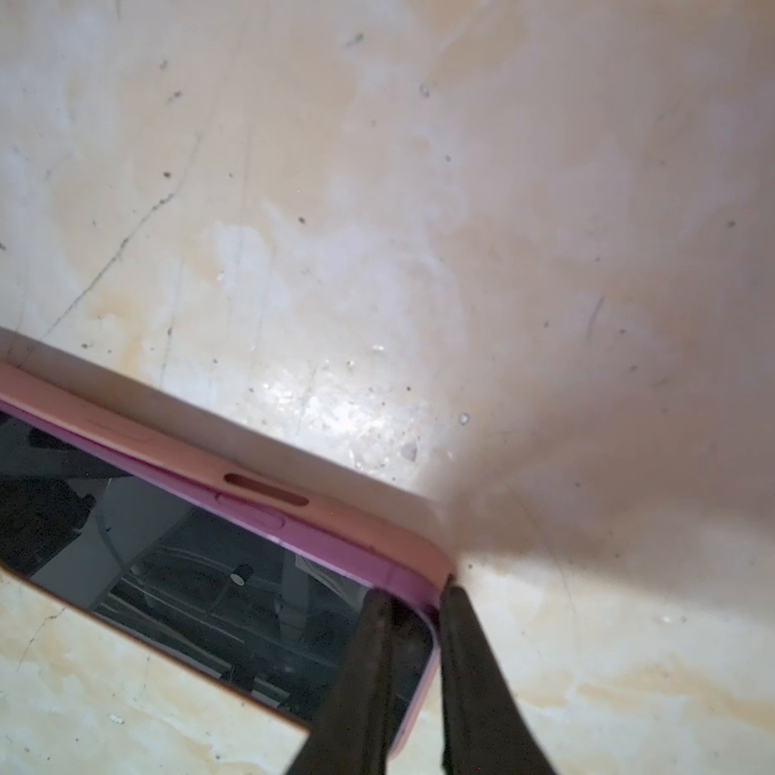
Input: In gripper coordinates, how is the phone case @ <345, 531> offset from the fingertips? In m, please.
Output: 0.015 m to the left, 0.012 m up, 0.015 m forward
